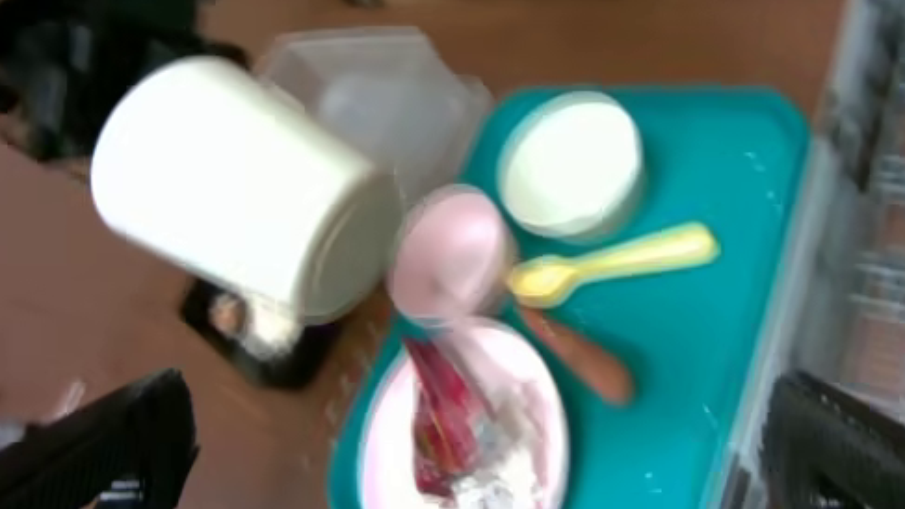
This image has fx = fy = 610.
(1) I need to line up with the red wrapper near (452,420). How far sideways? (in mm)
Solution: 20 mm left
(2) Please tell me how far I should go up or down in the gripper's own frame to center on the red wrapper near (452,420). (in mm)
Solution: 261 mm down
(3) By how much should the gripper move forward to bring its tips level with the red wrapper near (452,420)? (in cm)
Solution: 24.5 cm
